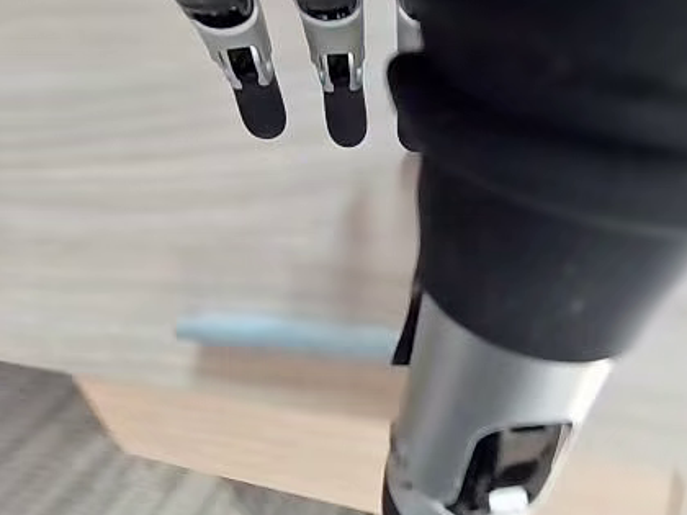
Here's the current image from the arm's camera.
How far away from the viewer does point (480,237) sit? 74mm
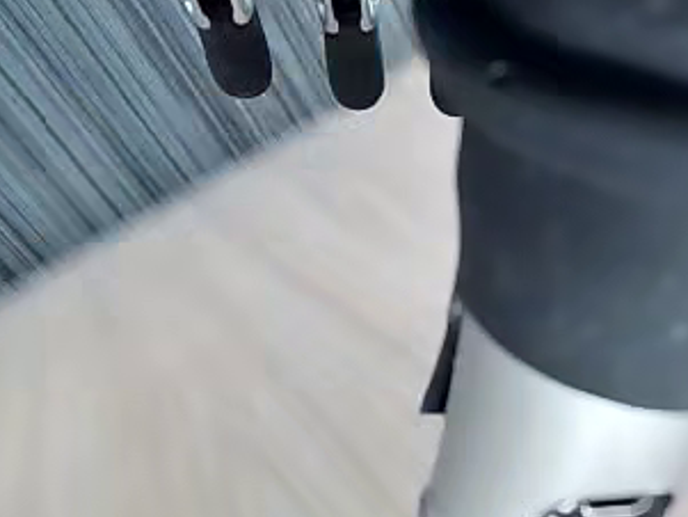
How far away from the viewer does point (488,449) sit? 71mm
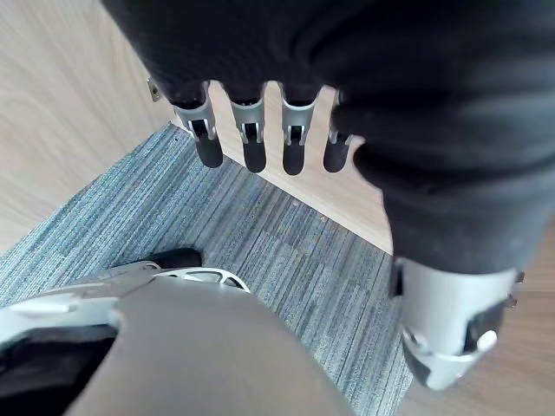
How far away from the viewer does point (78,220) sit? 532mm
